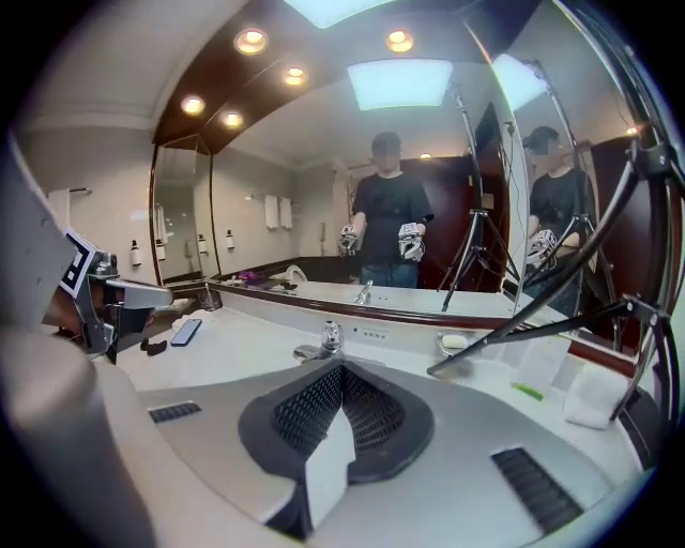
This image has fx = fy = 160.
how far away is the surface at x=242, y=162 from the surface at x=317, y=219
Close to 1055 millimetres.
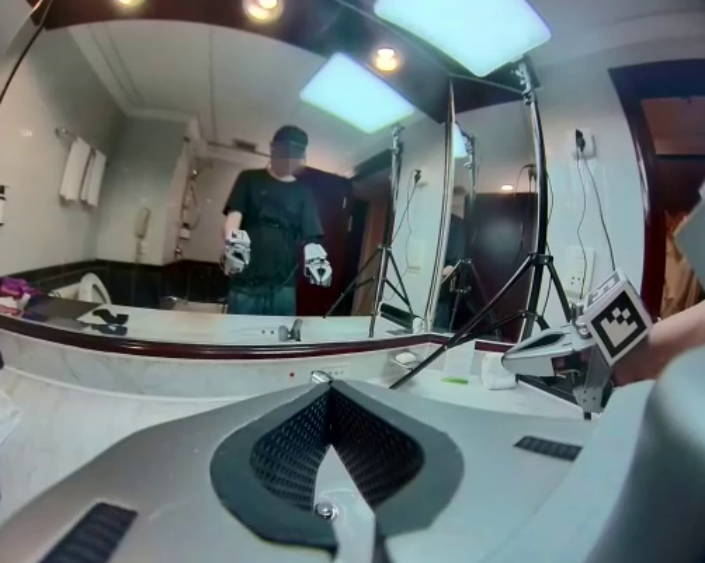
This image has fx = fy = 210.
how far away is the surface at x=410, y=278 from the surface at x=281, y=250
Close to 693 millimetres.
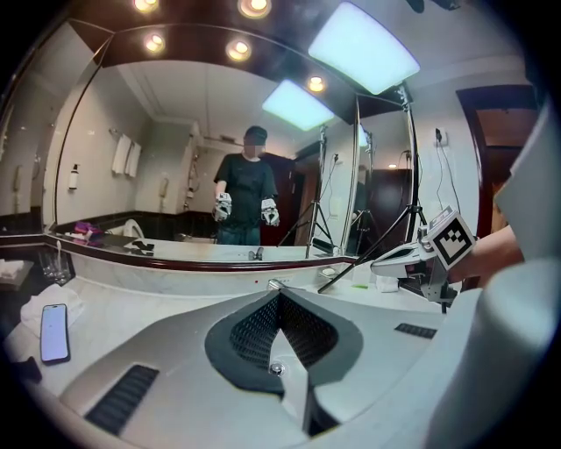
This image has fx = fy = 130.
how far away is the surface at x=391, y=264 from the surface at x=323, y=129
Close to 1011 millimetres.
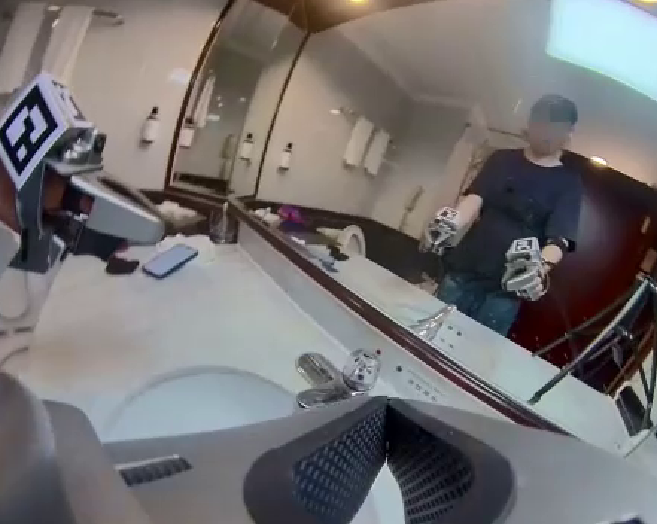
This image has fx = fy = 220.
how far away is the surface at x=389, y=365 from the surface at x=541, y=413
Close to 273 millimetres.
